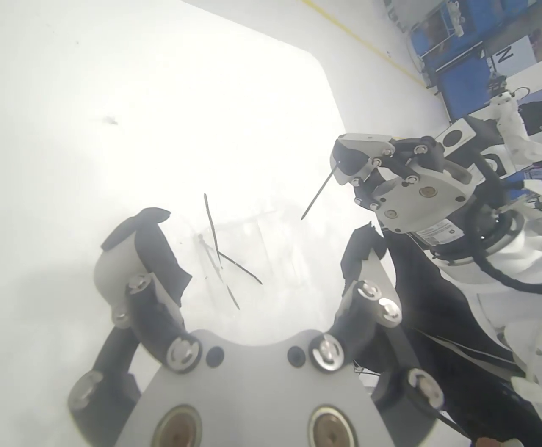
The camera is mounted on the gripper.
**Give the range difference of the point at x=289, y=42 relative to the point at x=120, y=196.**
Approx. 57.4 inches

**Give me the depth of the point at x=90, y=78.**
Approx. 7.4 inches

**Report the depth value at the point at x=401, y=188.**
Approx. 7.2 inches

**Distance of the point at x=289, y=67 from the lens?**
Approx. 15.5 inches

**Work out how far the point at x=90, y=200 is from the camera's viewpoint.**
Approx. 6.7 inches

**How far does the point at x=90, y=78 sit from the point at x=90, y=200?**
Approx. 5.0 inches

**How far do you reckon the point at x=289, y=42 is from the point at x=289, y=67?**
Approx. 69.8 inches

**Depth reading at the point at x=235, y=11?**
Approx. 52.0 inches

